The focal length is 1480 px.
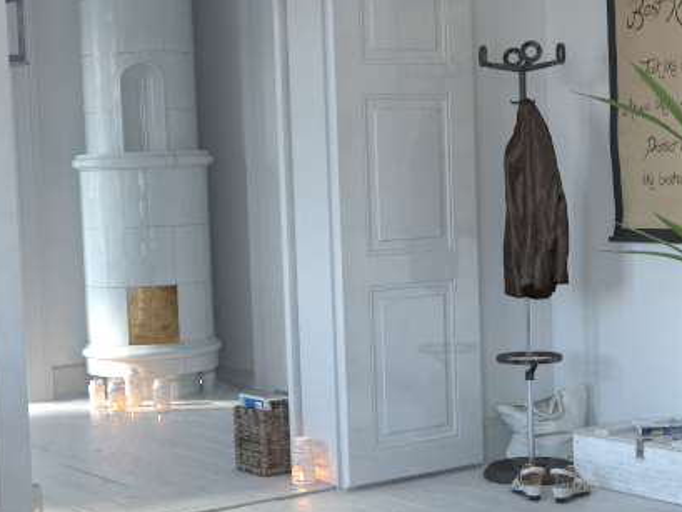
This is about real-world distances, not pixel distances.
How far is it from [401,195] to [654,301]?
42.4 inches

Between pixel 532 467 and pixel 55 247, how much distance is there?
12.4 feet

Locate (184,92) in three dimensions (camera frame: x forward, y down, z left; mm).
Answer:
(8016, -883, 850)

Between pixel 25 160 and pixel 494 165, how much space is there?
10.1ft

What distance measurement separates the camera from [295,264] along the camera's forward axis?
581 centimetres

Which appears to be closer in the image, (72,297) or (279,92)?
(279,92)

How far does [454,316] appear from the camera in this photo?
19.1 ft

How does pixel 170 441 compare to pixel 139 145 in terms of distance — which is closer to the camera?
pixel 170 441

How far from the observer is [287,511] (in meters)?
5.28

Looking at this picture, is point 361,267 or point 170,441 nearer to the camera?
point 361,267

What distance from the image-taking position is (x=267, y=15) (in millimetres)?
7927

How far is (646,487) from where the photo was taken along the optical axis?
5.30 meters

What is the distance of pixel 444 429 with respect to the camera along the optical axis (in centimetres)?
582

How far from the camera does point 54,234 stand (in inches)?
322

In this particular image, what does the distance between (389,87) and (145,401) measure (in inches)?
119

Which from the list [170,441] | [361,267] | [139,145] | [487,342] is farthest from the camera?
[139,145]

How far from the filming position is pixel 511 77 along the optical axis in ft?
19.9

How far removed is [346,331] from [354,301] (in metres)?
0.12

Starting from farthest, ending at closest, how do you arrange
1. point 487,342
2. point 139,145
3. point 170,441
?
1. point 139,145
2. point 170,441
3. point 487,342

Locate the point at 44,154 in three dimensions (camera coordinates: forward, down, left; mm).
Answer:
(8138, -561, 1638)

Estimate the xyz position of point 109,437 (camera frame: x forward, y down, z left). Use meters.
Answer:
(6.89, 0.85, 1.09)

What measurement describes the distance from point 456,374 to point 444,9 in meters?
1.42

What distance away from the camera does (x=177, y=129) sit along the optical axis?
797cm
